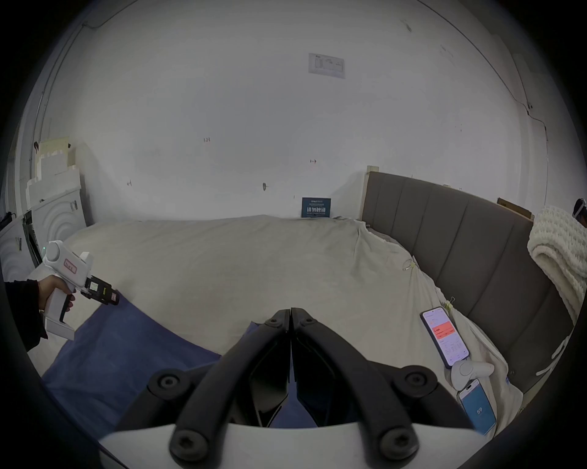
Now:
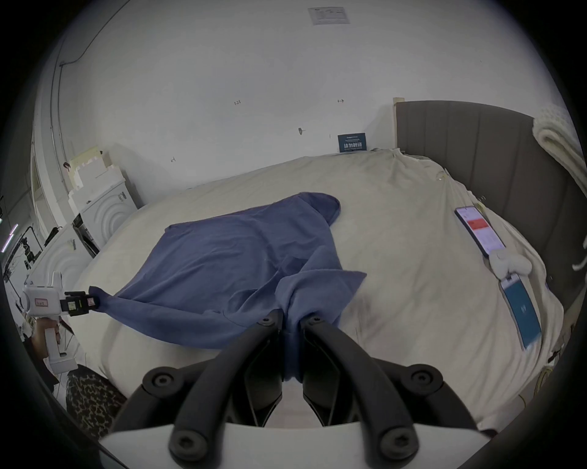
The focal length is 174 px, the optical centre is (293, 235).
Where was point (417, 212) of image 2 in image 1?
[380, 321]
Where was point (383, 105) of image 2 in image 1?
[356, 171]
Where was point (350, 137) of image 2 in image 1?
[315, 201]
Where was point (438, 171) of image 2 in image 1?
[406, 259]
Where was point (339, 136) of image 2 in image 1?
[304, 199]
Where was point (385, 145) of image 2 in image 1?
[350, 213]
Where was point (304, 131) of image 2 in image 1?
[268, 187]
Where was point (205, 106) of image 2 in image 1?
[173, 134]
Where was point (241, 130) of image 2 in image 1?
[203, 172]
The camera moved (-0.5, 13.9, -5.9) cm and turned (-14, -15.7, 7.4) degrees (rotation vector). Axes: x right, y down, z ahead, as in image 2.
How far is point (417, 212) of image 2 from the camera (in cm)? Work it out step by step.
In image 1: (380, 321)
Lens distortion: too large to triangulate
Depth ~ 34.9 cm
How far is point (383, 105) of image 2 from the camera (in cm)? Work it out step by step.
In image 1: (356, 171)
Lens distortion: too large to triangulate
Depth ~ 77.3 cm
